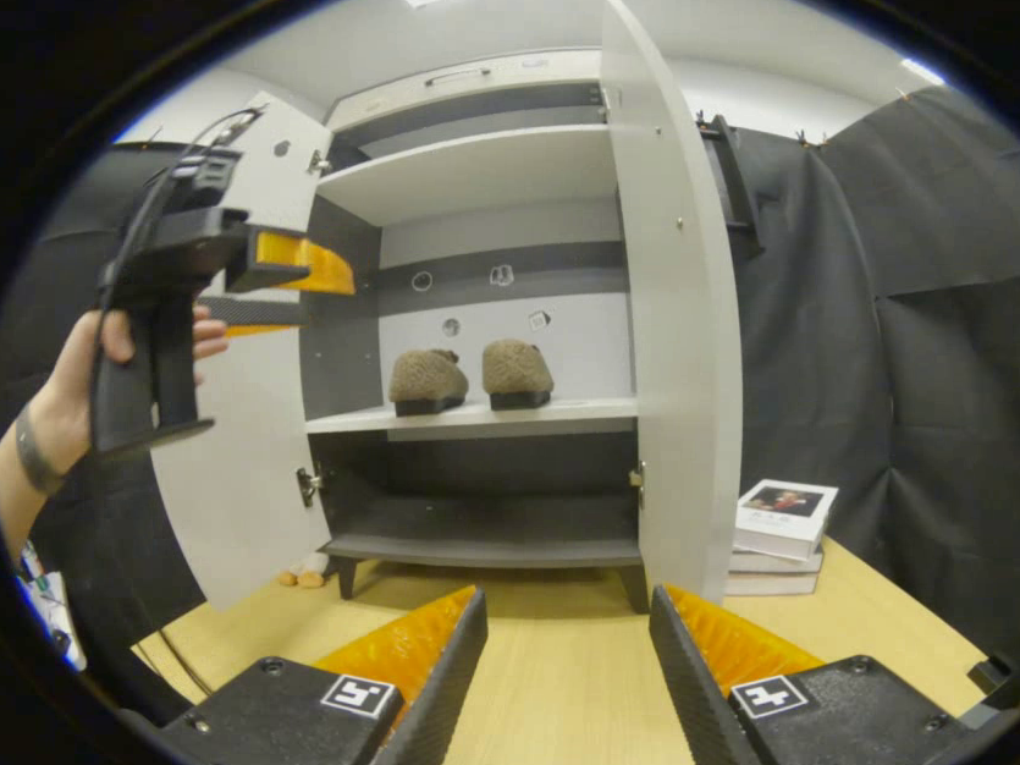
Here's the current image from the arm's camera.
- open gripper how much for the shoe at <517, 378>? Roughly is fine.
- Approximately 7 cm
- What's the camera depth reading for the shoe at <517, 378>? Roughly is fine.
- Approximately 42 cm
